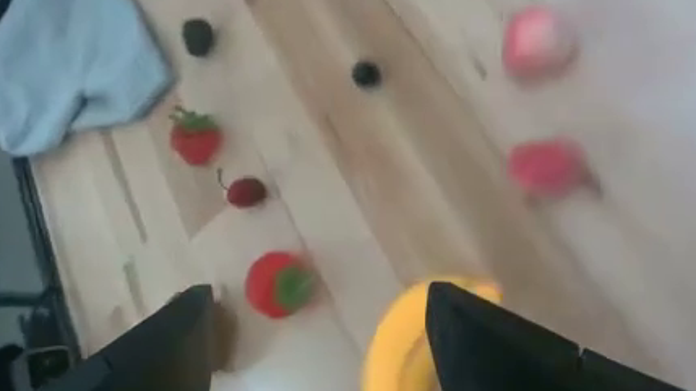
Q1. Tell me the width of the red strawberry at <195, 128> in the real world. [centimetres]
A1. 3.5 centimeters

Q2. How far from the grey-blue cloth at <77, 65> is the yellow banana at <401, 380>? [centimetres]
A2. 40.4 centimeters

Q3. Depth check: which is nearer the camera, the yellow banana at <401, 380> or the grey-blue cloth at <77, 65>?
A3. The yellow banana

